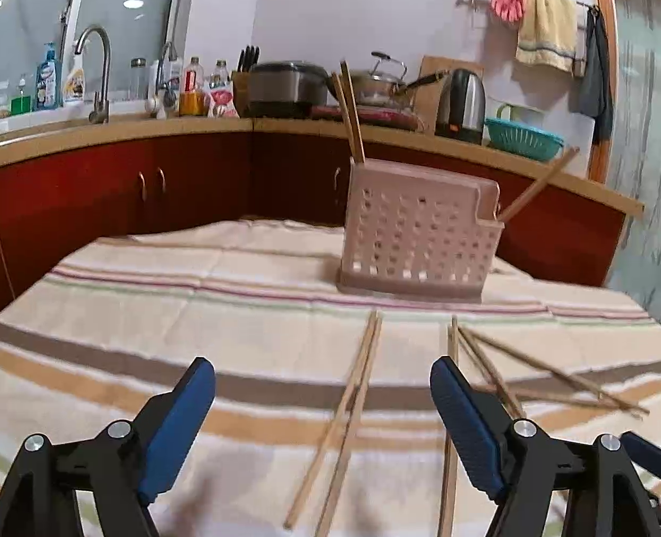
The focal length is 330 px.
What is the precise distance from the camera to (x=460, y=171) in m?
0.72

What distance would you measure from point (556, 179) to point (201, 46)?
1.53 m

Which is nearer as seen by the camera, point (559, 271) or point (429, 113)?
point (559, 271)

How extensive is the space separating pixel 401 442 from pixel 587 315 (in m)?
0.39

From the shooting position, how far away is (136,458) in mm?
59

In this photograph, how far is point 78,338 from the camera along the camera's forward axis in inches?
9.45

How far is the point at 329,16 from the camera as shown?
123.3cm

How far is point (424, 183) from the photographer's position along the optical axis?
0.32 m

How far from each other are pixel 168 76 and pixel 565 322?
4.819 feet

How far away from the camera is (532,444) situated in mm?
62

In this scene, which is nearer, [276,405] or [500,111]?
[276,405]

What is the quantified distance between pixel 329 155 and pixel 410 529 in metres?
0.88

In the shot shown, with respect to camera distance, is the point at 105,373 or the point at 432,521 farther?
the point at 105,373

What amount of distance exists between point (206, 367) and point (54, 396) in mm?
194

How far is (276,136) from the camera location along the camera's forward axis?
0.94 metres

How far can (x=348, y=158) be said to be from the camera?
85.3cm

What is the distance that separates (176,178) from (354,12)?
3.757 ft

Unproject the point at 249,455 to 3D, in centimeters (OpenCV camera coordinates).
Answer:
(-5.0, 11.6, 17.7)

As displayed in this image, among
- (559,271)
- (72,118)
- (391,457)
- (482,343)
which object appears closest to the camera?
(391,457)

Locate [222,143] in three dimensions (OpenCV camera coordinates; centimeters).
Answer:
(-31.5, -36.7, 88.1)

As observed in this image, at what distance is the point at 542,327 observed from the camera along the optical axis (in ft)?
1.12

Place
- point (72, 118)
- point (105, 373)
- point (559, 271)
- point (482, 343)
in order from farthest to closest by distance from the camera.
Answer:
point (72, 118) > point (559, 271) > point (482, 343) > point (105, 373)

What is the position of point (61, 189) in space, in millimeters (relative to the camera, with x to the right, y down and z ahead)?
(-549, -166, 494)
